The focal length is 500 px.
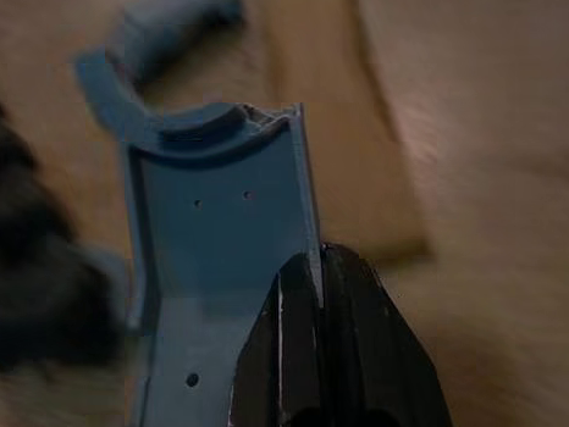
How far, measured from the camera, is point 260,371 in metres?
0.073

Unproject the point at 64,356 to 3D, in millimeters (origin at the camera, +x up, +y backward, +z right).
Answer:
(-40, -140, -62)

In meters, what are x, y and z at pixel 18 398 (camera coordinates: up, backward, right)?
(-0.053, -0.143, -0.076)

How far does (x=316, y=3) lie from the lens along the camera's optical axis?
190 mm

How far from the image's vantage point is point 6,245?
15.1cm

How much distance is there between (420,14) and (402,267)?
0.104 m

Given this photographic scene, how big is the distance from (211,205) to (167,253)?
0.053 feet

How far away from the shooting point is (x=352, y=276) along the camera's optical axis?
0.088 meters

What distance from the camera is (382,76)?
0.167 m

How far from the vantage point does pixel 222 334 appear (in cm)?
11.3

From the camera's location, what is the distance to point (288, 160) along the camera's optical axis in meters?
0.114

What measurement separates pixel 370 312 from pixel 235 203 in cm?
5.1

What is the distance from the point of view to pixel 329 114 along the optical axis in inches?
6.15

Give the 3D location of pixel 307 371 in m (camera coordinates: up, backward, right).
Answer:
(-0.022, -0.071, 0.003)

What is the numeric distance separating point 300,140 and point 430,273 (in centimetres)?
4.6

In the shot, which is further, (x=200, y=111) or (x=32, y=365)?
(x=32, y=365)

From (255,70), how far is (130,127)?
0.275 feet

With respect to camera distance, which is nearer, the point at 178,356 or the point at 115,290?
the point at 178,356

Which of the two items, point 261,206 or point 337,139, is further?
point 337,139

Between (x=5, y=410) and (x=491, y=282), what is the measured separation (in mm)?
136

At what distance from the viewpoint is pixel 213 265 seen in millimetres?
120
